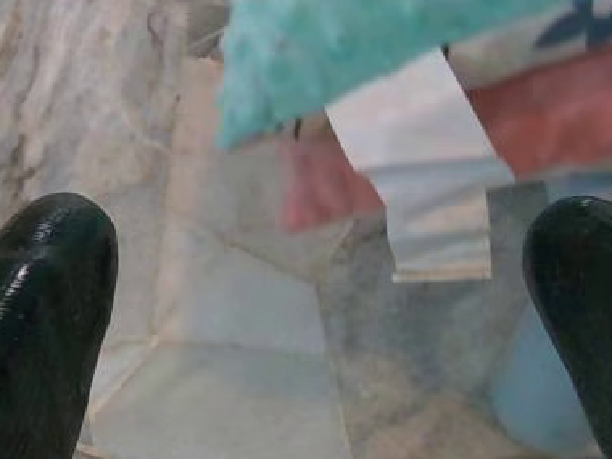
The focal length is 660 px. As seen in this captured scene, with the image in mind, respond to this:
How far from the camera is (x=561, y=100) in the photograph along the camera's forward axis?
274 mm

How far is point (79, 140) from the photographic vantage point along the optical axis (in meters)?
0.866

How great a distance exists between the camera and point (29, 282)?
0.073 metres

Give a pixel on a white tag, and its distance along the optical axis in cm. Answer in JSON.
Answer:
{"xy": [424, 182], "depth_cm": 25.3}

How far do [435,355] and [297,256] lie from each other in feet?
0.580

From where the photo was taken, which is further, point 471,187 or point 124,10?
point 124,10

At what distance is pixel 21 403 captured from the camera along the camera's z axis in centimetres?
6.8

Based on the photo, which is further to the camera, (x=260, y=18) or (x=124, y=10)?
(x=124, y=10)

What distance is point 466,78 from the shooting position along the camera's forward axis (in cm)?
25.0

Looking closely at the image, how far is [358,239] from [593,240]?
2.001 feet

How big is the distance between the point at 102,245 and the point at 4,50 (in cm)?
105.4

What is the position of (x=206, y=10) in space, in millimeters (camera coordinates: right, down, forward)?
(-148, -326, 951)

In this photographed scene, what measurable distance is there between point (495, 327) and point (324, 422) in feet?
0.584

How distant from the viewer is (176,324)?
690mm

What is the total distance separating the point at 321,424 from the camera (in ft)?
1.978

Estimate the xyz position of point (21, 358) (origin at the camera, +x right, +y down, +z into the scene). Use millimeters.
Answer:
(-29, 13, 67)

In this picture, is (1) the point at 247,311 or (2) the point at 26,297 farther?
(1) the point at 247,311

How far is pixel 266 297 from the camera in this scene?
26.97 inches
